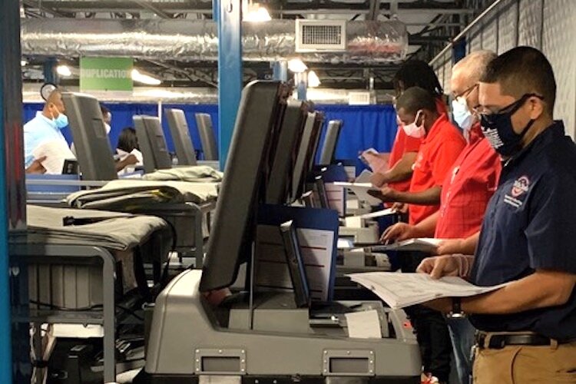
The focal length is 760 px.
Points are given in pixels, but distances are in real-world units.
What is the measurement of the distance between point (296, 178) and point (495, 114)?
2.55 ft

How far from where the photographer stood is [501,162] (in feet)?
7.83

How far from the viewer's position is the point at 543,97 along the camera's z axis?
197 cm

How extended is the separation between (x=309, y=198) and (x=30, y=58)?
10096mm

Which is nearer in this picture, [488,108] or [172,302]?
[172,302]

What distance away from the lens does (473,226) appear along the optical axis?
280 cm

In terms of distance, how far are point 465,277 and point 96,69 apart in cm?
1141

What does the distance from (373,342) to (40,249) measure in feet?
2.63

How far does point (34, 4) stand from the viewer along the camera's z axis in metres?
9.91

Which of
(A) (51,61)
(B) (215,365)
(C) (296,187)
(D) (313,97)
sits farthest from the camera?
(D) (313,97)

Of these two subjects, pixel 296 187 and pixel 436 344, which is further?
pixel 436 344

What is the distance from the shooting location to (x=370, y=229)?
4.04m

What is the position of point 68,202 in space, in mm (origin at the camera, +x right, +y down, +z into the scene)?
(-714, 34, 2465)

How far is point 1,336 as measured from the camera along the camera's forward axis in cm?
169

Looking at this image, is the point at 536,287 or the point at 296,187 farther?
the point at 296,187

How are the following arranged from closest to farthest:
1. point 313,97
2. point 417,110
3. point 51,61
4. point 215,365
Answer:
point 215,365, point 417,110, point 51,61, point 313,97

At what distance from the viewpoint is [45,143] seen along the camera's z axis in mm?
5621

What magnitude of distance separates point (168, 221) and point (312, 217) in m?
1.07

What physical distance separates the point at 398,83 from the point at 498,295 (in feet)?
9.62

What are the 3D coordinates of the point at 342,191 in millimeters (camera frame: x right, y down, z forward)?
(322, -2, 4500)

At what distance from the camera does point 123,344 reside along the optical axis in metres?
2.10

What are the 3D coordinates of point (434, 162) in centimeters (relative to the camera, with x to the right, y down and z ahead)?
(73, -15, 375)

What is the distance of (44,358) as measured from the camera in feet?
7.24
